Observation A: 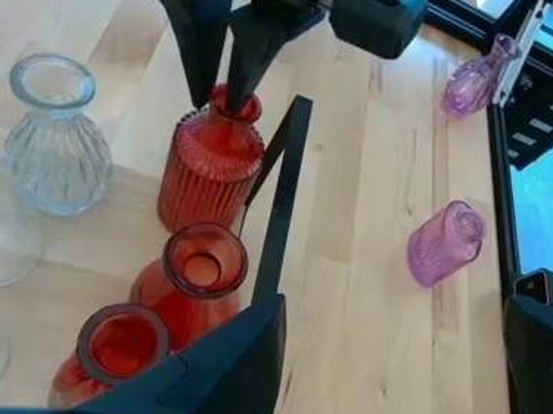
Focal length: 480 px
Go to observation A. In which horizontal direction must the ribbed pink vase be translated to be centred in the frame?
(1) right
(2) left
(2)
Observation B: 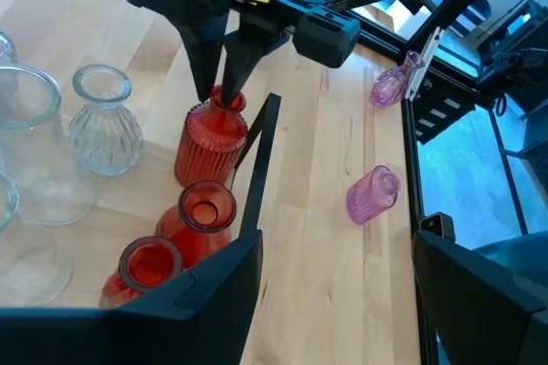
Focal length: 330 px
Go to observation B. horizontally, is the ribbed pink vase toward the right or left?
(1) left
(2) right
(2)
